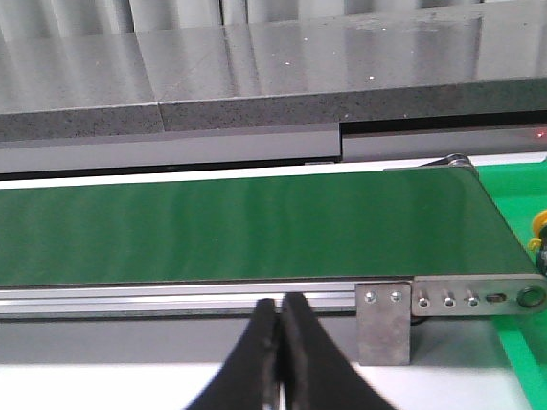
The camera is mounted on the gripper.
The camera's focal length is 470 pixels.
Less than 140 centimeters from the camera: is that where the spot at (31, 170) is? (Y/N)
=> Y
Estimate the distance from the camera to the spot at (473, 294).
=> about 26.7 centimeters
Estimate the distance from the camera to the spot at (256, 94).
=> about 53.4 centimeters
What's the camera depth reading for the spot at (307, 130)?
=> about 55.1 centimeters
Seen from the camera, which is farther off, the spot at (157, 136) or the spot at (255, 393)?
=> the spot at (157, 136)
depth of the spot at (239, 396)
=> about 7.3 centimeters
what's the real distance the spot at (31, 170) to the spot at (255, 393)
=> about 64.1 centimeters
